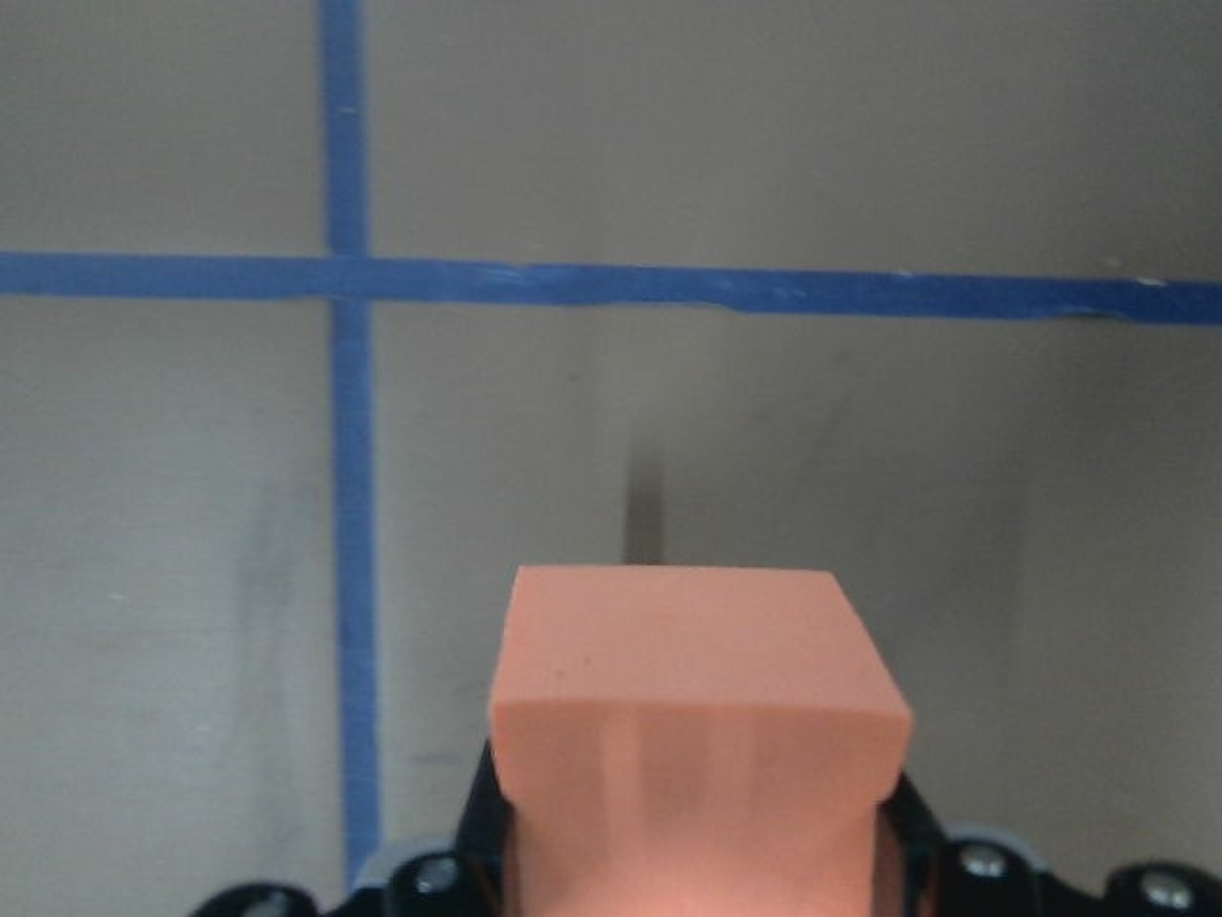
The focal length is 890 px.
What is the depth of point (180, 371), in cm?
21.2
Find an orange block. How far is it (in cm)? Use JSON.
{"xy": [701, 725], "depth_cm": 12.4}
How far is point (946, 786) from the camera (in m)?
0.224
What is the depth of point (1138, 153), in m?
0.200
